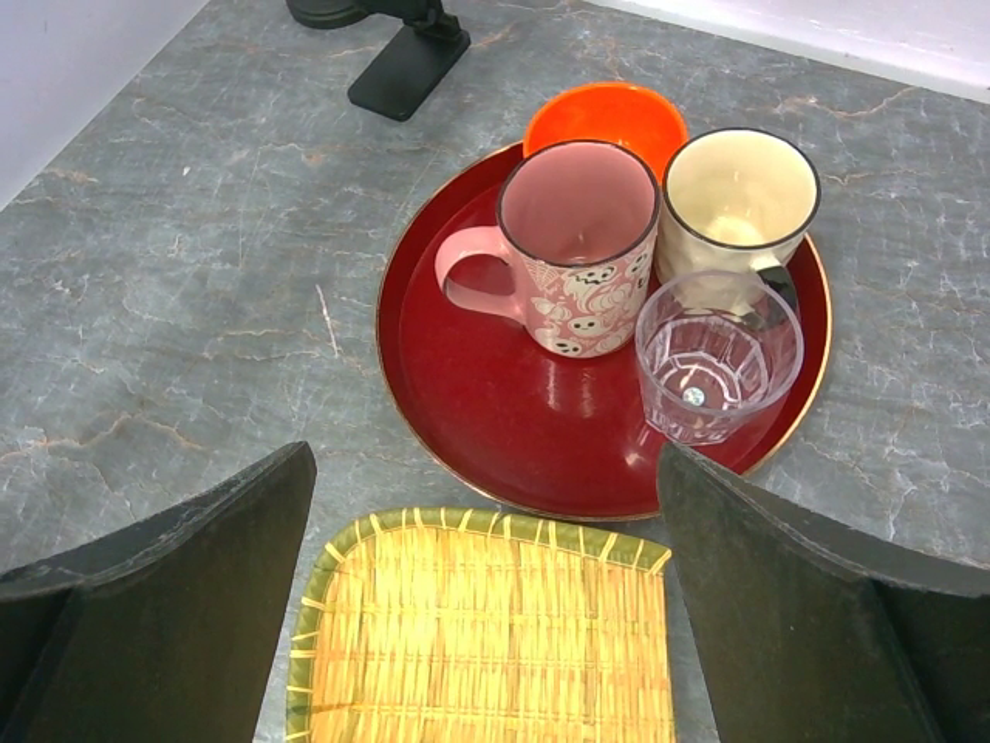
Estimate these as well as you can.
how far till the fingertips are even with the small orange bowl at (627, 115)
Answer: 34.5 cm
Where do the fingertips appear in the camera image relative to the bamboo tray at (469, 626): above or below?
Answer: Above
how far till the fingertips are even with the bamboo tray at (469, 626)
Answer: 3.6 cm
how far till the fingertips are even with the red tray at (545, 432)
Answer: 14.8 cm
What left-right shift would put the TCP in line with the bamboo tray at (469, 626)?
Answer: Left: 1.1 cm
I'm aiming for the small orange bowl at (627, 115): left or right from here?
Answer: Right
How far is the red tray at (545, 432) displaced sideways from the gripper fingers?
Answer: Right: 3.8 cm
